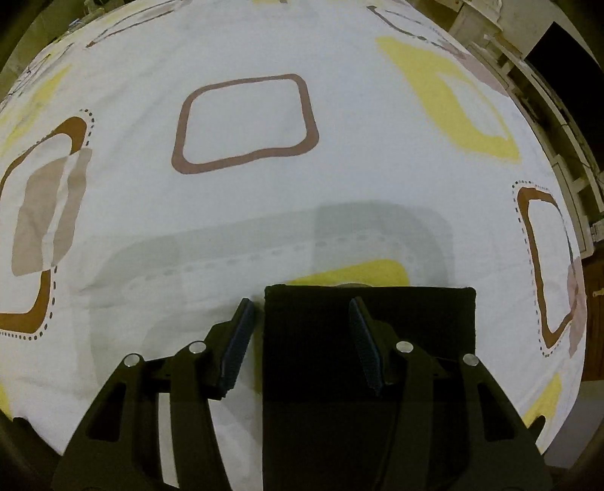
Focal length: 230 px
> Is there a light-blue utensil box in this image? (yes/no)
no
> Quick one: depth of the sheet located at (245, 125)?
~15.3 centimeters
